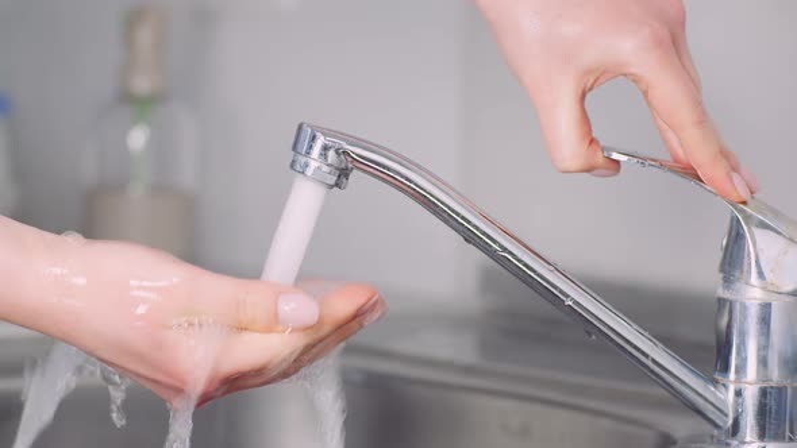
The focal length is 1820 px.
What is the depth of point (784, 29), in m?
1.005
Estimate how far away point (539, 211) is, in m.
1.121
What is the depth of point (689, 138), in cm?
76.4
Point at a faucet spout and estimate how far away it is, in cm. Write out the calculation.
Position in the image: (509, 254)
Edge pixels: (303, 124), (728, 408)
Apparent size = √((728 - 303)² + (408 - 124)²) = 511 px
Actual size ≈ 22.0 cm
Depth = focal length × actual size / apparent size = 1820 × 22.0 / 511 = 78.4 cm
